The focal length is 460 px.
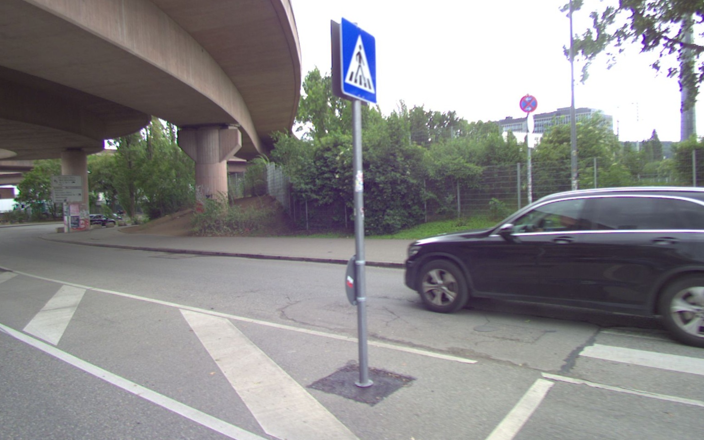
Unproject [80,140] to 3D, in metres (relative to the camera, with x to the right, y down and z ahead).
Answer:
(-20.34, -5.74, 33.10)

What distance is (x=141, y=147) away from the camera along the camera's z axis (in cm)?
6127

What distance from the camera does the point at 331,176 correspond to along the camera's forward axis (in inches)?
811

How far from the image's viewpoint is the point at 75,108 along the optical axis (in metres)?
30.4

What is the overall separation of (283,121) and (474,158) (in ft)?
93.5

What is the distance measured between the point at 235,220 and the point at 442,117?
57987mm

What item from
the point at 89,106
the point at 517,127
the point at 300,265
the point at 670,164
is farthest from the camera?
the point at 89,106

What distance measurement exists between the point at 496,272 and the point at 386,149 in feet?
42.9

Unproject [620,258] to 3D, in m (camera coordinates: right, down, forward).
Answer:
(2.91, 0.40, 5.09)

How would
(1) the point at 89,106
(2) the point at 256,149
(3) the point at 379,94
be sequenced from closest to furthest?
(3) the point at 379,94, (1) the point at 89,106, (2) the point at 256,149

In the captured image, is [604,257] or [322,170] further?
[322,170]

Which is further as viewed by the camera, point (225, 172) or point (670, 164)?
point (225, 172)

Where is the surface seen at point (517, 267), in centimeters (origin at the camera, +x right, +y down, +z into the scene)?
(203, 57, 571)

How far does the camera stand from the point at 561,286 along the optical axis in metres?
5.47

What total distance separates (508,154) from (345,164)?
666 cm

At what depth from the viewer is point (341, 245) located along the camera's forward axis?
52.8 feet

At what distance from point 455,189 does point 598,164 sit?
17.5ft

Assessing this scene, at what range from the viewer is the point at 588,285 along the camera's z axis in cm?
526

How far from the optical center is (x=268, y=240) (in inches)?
776

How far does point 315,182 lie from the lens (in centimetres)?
2111

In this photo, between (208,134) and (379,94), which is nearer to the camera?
(379,94)

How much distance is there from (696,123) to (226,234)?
71.4 feet

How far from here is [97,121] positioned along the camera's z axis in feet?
119
